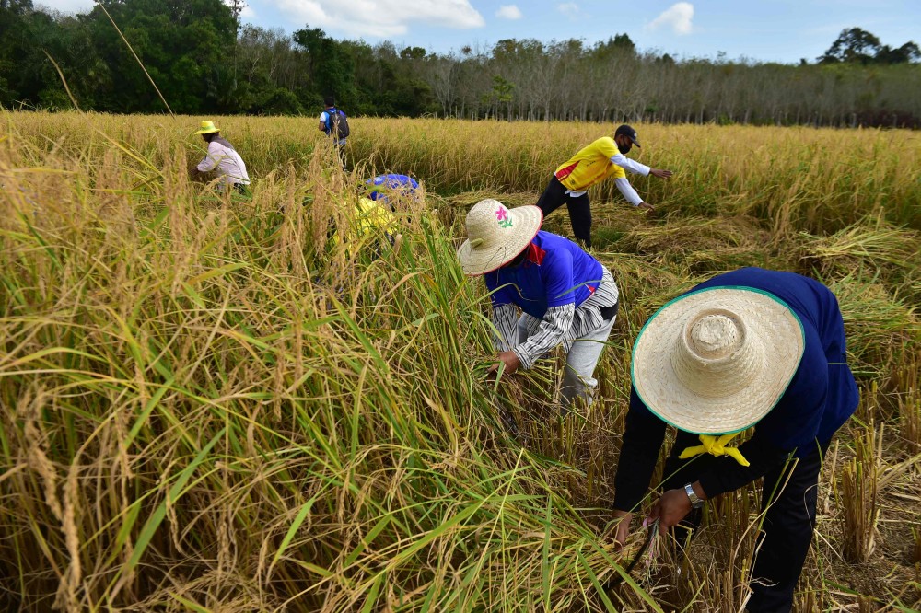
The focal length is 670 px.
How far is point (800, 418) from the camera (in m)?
1.641
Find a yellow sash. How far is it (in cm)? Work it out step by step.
Position in the image: (716, 448)
Endpoints: (682, 451), (741, 452)
Span in pixels = √((741 - 682)² + (452 - 451)²) = 59 px
Actual span ≈ 14.9 cm
Distance from the camera = focal length × actual span / span in pixels = 670 × 14.9 / 59 = 169.2 cm
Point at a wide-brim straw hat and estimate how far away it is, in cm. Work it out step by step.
Position in the image: (716, 359)
Endpoints: (637, 390), (801, 326)
Span in pixels = √((801 - 637)² + (390 - 326)²) = 176 px
Actual span ≈ 41.9 cm
Distance from the camera = focal length × actual span / span in pixels = 670 × 41.9 / 176 = 159.5 cm
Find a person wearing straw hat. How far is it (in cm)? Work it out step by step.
Position in the image: (541, 293)
Endpoints: (480, 201), (596, 385)
Span in pixels = √((596 - 480)² + (385 - 201)²) = 218 px
Actual span ≈ 84.4 cm
Distance from the camera = focal length × actual span / span in pixels = 670 × 84.4 / 218 = 259.4 cm
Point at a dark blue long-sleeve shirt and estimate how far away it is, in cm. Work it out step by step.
Position in the image: (786, 419)
Endpoints: (622, 509), (843, 325)
Span in pixels = √((843 - 622)² + (509 - 325)²) = 288 px
Actual span ≈ 75.4 cm
Distance from the camera = focal length × actual span / span in pixels = 670 × 75.4 / 288 = 175.4 cm
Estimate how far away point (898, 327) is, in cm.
334.6
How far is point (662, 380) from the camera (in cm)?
165.7
